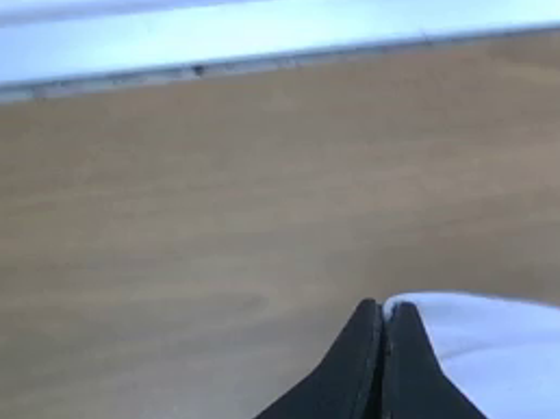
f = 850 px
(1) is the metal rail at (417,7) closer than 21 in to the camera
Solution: yes
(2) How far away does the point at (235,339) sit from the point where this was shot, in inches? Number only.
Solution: 9.9
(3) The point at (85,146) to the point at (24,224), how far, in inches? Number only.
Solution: 1.1
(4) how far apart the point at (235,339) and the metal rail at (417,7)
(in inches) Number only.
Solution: 4.5
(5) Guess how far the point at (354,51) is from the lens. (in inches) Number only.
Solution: 10.4
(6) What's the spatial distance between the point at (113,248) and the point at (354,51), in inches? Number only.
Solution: 3.7
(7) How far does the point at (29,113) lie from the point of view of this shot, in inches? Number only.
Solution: 10.7
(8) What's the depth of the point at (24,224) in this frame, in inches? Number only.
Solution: 10.5
